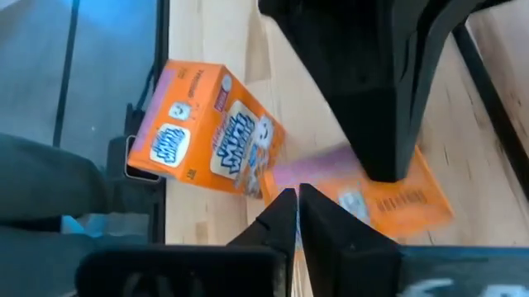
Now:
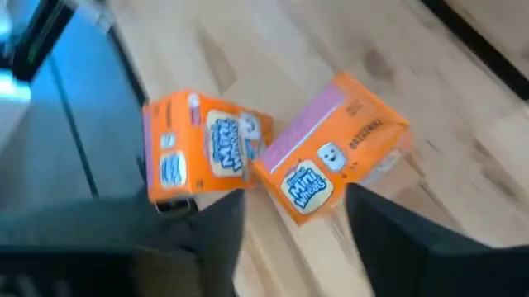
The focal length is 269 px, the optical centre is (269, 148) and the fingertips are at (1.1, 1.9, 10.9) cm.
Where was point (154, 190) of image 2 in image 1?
[138, 156]
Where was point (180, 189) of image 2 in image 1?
[168, 170]
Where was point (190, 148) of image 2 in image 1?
[200, 132]
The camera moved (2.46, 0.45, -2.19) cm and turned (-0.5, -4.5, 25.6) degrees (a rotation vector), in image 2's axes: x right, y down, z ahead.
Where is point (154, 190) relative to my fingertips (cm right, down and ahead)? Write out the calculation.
Same point in image 1: (138, 156)
Lens distortion: small
Corrected for the turn = (138, 156) rotated by (0.5, 4.5, -25.6) degrees = (178, 203)
Disparity in x = 178 - 154 = 24 px
Pixels from centre = 178 - 269 = -91 px
Depth = (focal length * move right - pixels from centre * move ahead) / disparity = (269 * 2.46 - (-91) * (-2.19)) / 24 = (661.74 - 199.29) / 24 = 462.45 / 24 = 19.3 cm
Right of the camera = (x - centre x) * depth / focal length = (154 - 269) * 19.3 / 269 = -8.3 cm
Down from the camera = (y - centre y) * depth / focal length = (190 - 148) * 19.3 / 269 = 3.0 cm
Offset = (right, down, depth) - fingertips = (-8.3, 3.0, 19.3) - (1.1, 1.9, 10.9) = (-9.4, 1.1, 8.4) cm
Between the fingers? no
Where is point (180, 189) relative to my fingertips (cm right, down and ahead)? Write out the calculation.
Same point in image 1: (168, 170)
Lens distortion: small
Corrected for the turn = (168, 170) rotated by (0.5, 4.5, -25.6) degrees = (209, 203)
Disparity in x = 209 - 180 = 29 px
Pixels from centre = 209 - 269 = -60 px
Depth = (focal length * move right - pixels from centre * move ahead) / disparity = (269 * 2.46 - (-60) * (-2.19)) / 29 = (661.74 - 131.4) / 29 = 530.34 / 29 = 18.3 cm
Right of the camera = (x - centre x) * depth / focal length = (180 - 269) * 18.3 / 269 = -6.1 cm
Down from the camera = (y - centre y) * depth / focal length = (189 - 148) * 18.3 / 269 = 2.8 cm
Offset = (right, down, depth) - fingertips = (-6.1, 2.8, 18.3) - (1.1, 1.9, 10.9) = (-7.2, 0.9, 7.4) cm
Between the fingers? no
